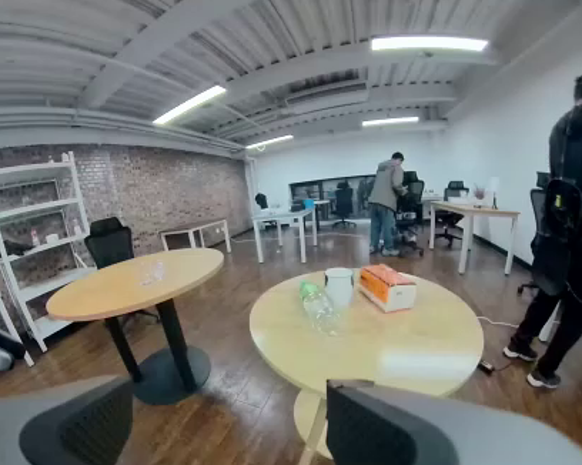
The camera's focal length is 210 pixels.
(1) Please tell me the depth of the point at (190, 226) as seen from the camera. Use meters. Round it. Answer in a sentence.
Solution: Measured from the camera, the point at (190, 226) is 3.66 meters away.
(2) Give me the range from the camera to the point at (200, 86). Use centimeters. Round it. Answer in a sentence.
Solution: The camera is separated from the point at (200, 86) by 298 centimeters.
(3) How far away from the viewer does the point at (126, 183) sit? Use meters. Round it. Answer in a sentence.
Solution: The distance between the lens and the point at (126, 183) is 2.86 meters.
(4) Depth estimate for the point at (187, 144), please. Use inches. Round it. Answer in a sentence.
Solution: The distance between the lens and the point at (187, 144) is 173 inches.
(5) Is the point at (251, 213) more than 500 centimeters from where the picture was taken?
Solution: Yes.
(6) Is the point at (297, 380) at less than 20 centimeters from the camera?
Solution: No.
